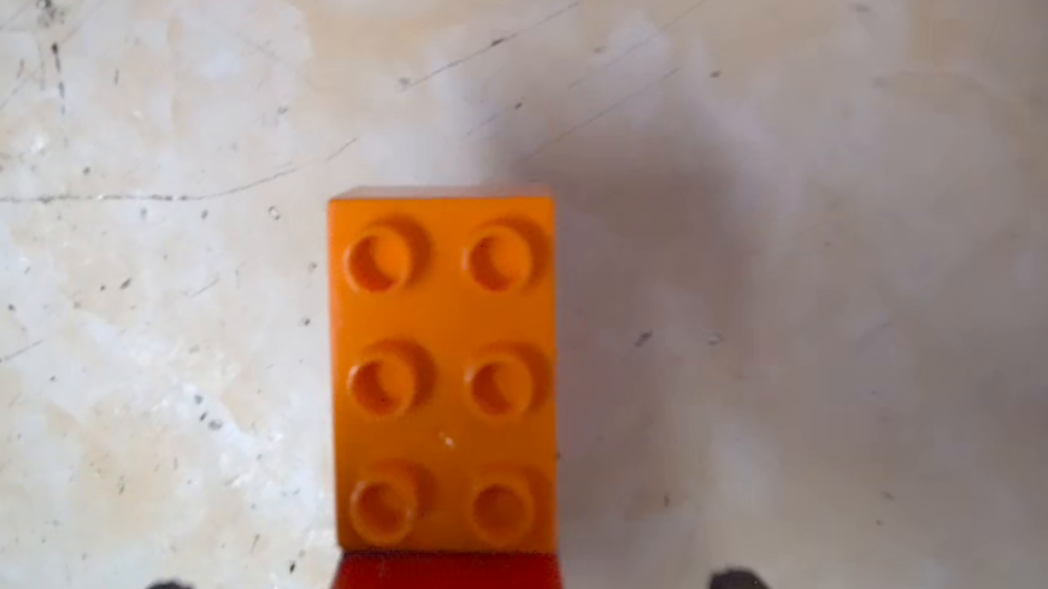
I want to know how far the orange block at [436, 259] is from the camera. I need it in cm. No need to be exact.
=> 11 centimetres.
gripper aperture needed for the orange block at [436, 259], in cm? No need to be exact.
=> 3 centimetres.
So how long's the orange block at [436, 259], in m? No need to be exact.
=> 0.05 metres.
